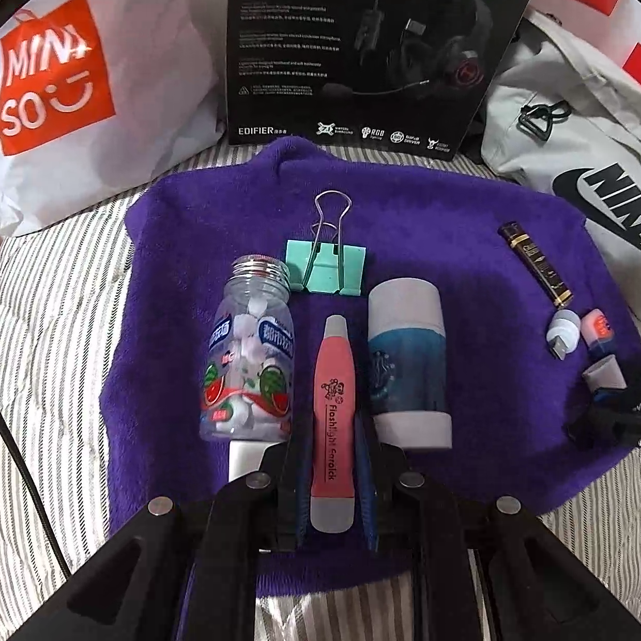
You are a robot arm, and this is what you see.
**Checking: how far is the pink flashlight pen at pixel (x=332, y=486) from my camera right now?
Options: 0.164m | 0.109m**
0.109m

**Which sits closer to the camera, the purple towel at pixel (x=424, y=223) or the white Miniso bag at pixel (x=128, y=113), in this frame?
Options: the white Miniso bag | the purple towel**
the white Miniso bag

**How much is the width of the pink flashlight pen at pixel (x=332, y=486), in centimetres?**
1.4cm

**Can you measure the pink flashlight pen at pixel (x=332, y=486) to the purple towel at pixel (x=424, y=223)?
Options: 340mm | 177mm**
177mm

